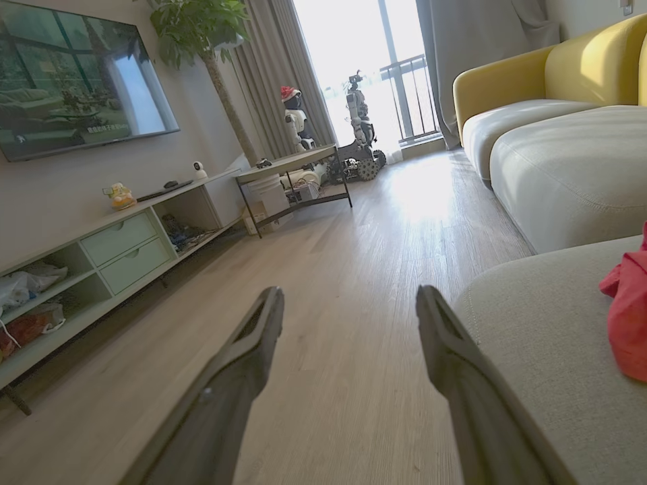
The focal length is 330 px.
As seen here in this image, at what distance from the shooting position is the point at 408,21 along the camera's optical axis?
3.406 m

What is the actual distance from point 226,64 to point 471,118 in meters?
2.339

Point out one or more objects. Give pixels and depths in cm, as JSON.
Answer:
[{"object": "seat", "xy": [557, 350], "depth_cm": 29.9}, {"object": "low TV cabinet", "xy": [85, 270], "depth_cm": 158.3}]

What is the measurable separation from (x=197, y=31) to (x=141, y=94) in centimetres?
72.9

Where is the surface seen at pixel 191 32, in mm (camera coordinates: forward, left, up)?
(2619, 1008, 1613)

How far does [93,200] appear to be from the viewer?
194.8cm

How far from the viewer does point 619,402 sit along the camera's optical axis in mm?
229

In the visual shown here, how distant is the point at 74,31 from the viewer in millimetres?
1950

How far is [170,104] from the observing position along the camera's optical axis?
264.1 cm

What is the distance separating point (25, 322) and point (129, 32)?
6.475ft

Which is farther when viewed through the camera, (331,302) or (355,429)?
(331,302)

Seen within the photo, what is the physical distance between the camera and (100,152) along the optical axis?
6.679 ft

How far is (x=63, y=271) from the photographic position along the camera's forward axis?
1.548 m

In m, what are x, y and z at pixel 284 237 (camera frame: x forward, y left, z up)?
(2.308, 0.260, 0.031)

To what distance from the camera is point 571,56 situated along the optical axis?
69.98 inches

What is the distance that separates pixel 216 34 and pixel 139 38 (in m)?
0.577

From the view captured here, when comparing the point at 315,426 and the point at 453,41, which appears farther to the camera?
the point at 453,41

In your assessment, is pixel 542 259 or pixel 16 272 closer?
pixel 542 259
